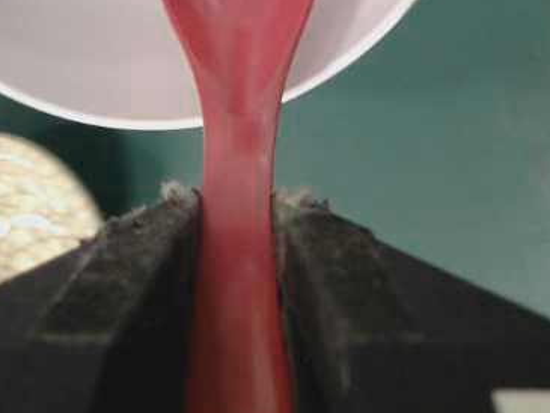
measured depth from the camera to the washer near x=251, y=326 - can't see any washer
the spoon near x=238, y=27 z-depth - 6.6 inches
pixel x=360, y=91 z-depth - 10.9 inches
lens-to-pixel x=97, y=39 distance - 9.4 inches
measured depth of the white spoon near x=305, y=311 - not in view
